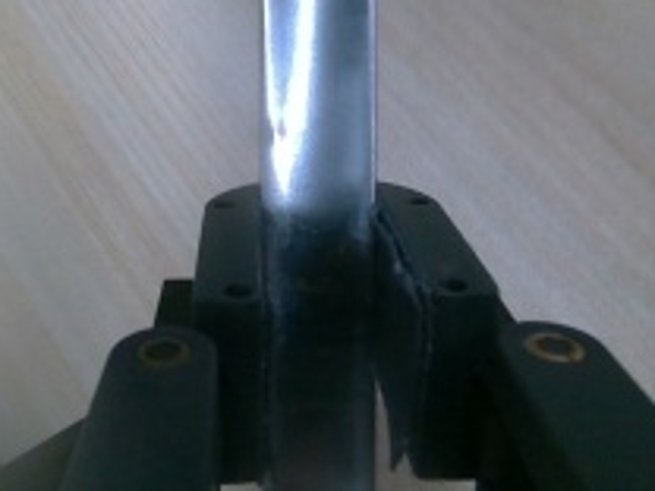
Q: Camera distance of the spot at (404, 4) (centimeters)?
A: 14.3
